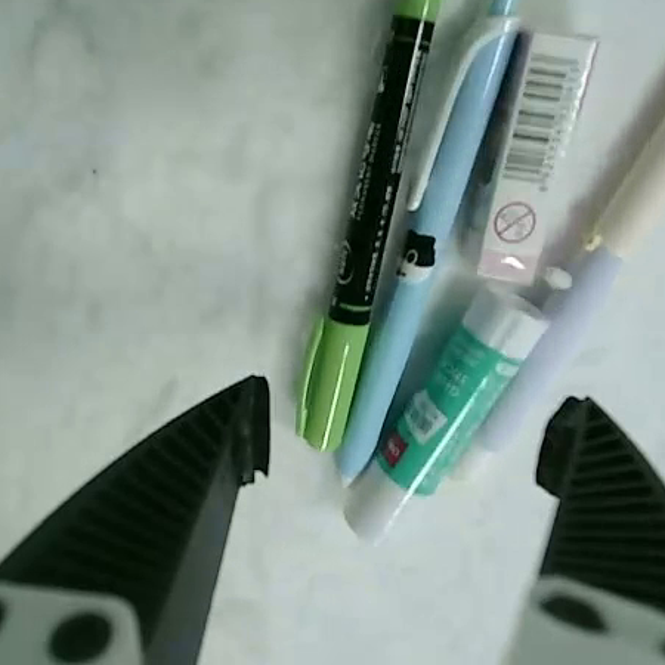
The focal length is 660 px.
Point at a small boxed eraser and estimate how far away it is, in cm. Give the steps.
Location: (538, 104)
Edges: (489, 278), (555, 34)
Size in pixels = √((555 − 489)² + (278 − 34)²) = 253 px
Physical size ≈ 6.3 cm
Depth = focal length × physical size ÷ size in pixels = 660 × 6.3 ÷ 253 = 16.4 cm
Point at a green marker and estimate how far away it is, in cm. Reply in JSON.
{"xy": [339, 340], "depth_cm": 18.5}
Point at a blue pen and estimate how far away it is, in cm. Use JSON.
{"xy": [436, 192], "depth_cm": 17.5}
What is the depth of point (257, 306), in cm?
18.9
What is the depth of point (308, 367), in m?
0.191
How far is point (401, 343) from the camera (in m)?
0.187
